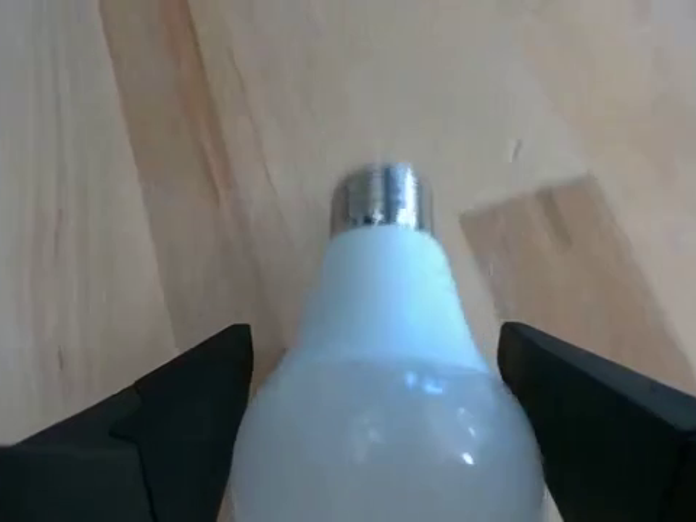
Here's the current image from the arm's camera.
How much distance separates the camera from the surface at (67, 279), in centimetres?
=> The camera is 12.8 centimetres from the surface at (67, 279).
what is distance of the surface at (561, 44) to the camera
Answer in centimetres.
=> 14.8 centimetres.
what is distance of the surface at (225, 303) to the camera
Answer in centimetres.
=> Depth: 12.6 centimetres.
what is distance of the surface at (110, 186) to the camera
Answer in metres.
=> It's about 0.135 metres away.
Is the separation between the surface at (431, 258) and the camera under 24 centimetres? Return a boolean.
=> True
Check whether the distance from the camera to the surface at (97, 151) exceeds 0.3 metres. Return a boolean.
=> False
